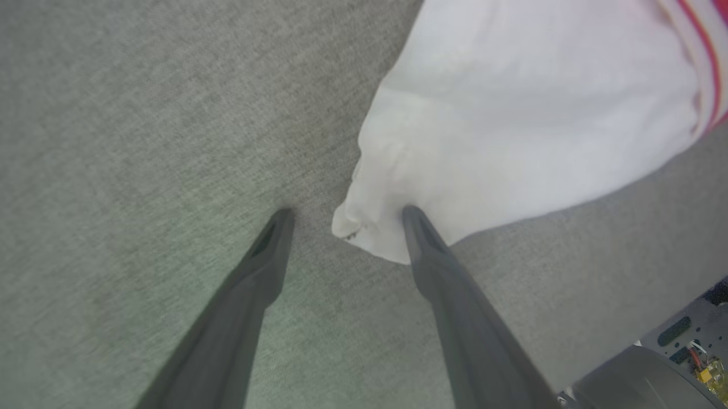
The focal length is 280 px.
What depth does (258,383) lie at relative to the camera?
107 mm

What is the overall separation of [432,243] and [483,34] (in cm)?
6.9

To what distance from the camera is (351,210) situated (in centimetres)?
9.8

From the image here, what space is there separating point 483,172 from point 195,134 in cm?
9.9

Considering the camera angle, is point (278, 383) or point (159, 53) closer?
point (159, 53)

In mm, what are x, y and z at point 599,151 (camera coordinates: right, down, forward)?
(88, -16, 99)

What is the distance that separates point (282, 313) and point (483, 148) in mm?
94

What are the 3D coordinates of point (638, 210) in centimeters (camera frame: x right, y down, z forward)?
(11.3, 0.6, 10.8)

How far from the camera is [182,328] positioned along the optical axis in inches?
3.96

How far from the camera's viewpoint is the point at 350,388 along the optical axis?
112 mm

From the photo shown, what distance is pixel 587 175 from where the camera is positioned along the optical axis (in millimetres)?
100

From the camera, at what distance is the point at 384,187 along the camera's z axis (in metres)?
0.10

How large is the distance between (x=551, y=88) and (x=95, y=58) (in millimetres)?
152

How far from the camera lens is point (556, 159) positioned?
0.323 ft

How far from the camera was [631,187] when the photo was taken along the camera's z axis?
4.17 inches

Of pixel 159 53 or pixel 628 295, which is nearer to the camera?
pixel 159 53

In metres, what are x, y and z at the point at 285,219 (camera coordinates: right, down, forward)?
(-0.025, 0.008, 0.092)

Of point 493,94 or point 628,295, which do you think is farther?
point 628,295

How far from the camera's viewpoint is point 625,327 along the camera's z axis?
11.7 cm

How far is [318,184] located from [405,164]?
0.03 metres

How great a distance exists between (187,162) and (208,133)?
1.2 centimetres
